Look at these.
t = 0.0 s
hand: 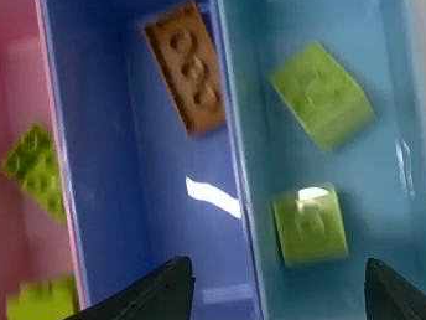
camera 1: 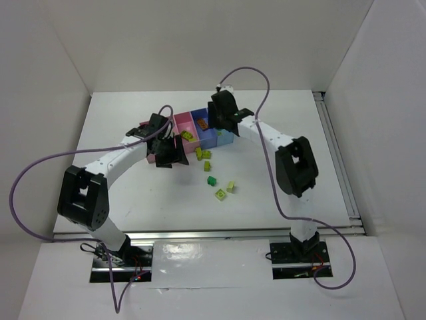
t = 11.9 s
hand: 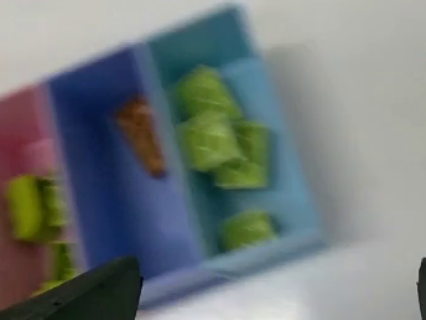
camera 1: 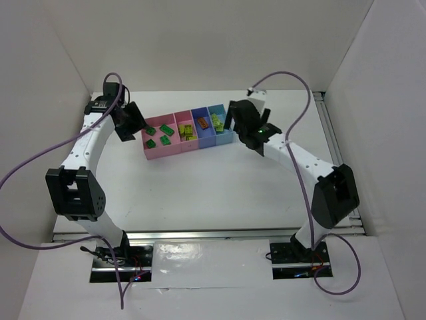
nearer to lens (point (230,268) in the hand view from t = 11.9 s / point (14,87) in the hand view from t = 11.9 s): point (230,268) in the hand view from t = 11.9 s
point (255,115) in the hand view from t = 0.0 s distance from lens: 23 cm
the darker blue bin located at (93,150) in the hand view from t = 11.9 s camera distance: 37 cm
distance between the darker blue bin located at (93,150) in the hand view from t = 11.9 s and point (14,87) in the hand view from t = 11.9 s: 14 cm
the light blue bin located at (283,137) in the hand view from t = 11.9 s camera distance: 37 cm
